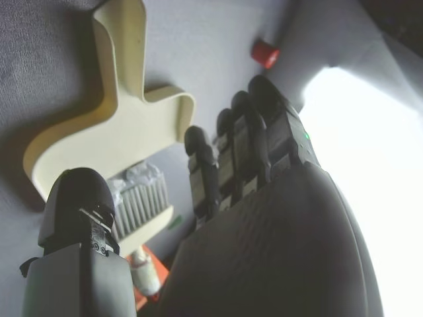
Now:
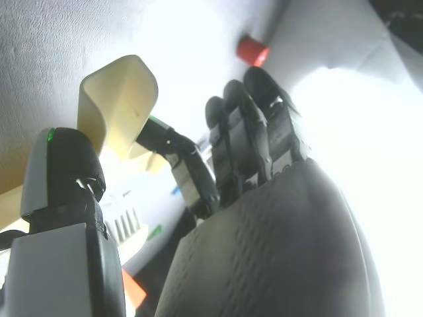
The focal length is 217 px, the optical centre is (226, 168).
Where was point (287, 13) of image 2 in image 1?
[295, 20]
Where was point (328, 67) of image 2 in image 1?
[329, 66]
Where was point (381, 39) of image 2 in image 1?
[375, 40]
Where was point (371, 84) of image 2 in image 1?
[368, 80]
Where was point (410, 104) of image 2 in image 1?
[403, 95]
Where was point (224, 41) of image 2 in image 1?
[241, 44]
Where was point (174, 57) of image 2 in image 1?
[202, 57]
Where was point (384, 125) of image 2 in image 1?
[382, 116]
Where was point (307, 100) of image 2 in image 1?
[313, 96]
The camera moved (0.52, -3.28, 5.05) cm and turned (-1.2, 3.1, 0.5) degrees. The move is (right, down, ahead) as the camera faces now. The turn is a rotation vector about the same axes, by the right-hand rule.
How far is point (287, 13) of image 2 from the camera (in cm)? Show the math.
Match in image 1: (295, 20)
Lens distortion: small
With the camera's turn undone = (295, 20) rotated by (1.2, -3.1, -0.5) degrees = (282, 15)
Parallax in x = 282 - 287 = -5 px, too small to triangulate
Depth ~ 32.2 cm
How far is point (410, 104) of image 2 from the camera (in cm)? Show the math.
Match in image 1: (403, 95)
Lens distortion: small
With the camera's turn undone = (403, 95) rotated by (1.2, -3.1, -0.5) degrees = (385, 92)
Parallax in x = 385 - 410 = -25 px
Pixels from centre = 385 - 226 = 159 px
Depth = (focal length * move right - pixels from centre * move ahead) / parallax = (217 * 0.52 - 159 * 5.05) / (-25) = (112.84 - 802.95) / (-25) = -690.11 / (-25) = 27.6 cm
